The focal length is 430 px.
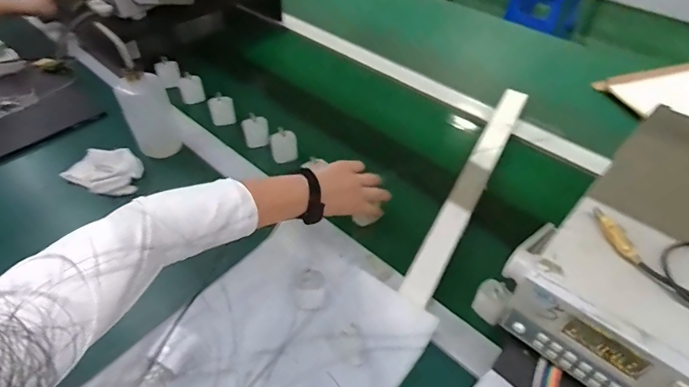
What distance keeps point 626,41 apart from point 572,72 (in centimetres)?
121.7

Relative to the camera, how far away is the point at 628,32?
2105 millimetres

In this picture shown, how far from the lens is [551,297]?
0.366 m

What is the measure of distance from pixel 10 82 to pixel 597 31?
102.27 inches

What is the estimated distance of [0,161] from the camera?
0.775 meters

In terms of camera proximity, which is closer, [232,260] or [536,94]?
[232,260]

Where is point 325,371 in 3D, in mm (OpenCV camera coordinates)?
(-23, 215, 521)

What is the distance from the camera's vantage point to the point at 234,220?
1.516ft

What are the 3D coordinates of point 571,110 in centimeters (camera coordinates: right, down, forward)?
(64.1, -23.5, 121.9)

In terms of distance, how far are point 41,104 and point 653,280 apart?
1.034 metres

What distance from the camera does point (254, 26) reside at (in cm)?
111.0

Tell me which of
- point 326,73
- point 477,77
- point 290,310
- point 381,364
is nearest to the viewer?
point 381,364

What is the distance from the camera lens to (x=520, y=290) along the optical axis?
38.7 centimetres

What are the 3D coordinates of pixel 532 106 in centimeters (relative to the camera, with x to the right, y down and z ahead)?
(55.3, -25.4, 126.9)

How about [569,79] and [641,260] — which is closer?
[641,260]

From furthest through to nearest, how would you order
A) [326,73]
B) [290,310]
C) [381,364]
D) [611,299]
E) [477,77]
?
[477,77], [326,73], [290,310], [381,364], [611,299]

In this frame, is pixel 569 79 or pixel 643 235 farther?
pixel 569 79

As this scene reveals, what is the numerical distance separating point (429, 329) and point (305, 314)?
159 millimetres

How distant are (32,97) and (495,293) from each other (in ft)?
3.029

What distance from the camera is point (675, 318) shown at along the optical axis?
1.107 ft

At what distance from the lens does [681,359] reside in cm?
31.9

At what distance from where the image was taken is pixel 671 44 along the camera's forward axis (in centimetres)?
186.9

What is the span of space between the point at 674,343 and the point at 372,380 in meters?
0.299
